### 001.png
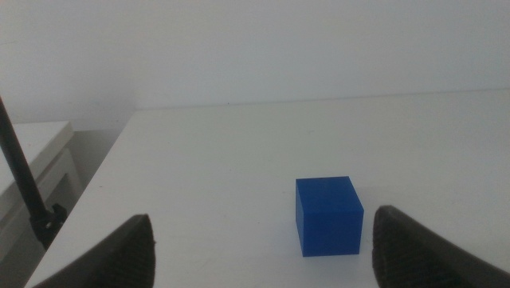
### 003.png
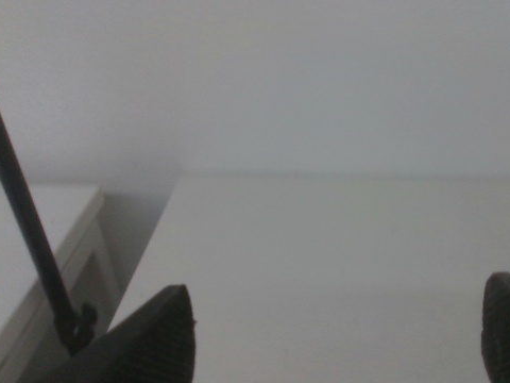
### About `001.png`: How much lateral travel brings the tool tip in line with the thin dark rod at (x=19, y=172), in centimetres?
left 26.3 cm

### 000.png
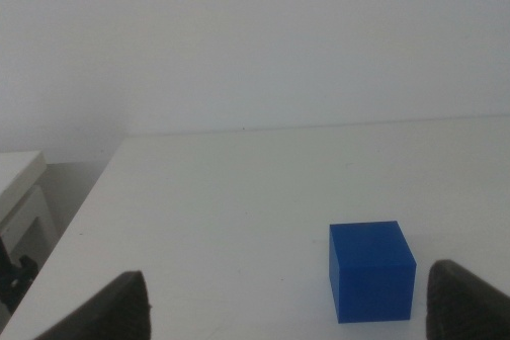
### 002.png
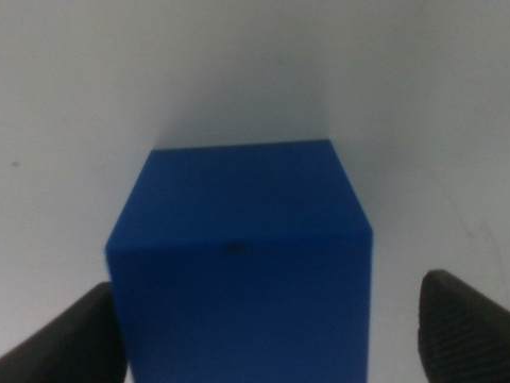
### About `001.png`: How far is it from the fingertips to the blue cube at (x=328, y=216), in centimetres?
18.6 cm

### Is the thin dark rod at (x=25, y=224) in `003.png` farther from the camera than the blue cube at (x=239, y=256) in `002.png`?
yes

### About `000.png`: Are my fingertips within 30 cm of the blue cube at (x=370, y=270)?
yes

